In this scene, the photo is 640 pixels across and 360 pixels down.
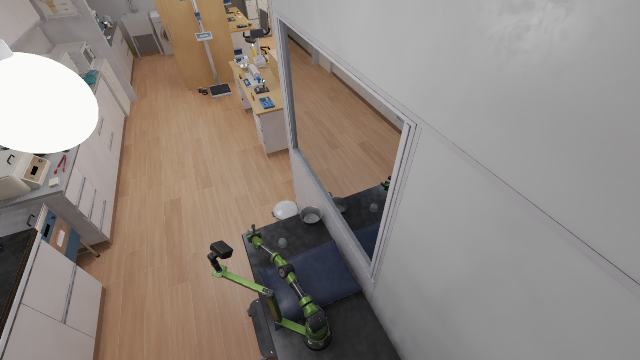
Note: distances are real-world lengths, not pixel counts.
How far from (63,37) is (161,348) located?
4.87 meters

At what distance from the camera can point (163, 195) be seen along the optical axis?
3.43m

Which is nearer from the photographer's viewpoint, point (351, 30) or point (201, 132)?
point (351, 30)

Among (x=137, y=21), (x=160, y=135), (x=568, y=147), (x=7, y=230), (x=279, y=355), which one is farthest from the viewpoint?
(x=137, y=21)

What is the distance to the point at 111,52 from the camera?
178.67 inches

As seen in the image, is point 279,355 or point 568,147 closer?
point 568,147

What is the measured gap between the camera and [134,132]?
4423 millimetres

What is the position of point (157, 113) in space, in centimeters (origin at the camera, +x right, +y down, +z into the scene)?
(-289.8, -118.6, 482.9)

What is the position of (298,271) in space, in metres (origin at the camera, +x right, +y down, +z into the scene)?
(-0.135, 0.576, 1.706)

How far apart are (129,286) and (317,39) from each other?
2813mm

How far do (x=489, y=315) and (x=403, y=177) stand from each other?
0.46m

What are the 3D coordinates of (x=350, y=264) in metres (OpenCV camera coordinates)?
(0.206, 0.571, 1.831)

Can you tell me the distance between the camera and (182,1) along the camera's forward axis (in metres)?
4.45

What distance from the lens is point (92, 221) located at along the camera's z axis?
2660 millimetres

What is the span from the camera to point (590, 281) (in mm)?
486

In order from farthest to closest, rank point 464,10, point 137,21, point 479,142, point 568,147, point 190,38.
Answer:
point 137,21 > point 190,38 > point 479,142 > point 464,10 > point 568,147

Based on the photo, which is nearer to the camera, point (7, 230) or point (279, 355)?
point (279, 355)

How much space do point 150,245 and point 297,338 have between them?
2.19m

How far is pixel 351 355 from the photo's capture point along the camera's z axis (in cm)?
147.0

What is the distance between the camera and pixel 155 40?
21.319 ft

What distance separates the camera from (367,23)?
0.85m

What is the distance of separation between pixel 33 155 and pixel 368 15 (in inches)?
126.44

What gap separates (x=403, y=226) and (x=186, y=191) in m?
3.17
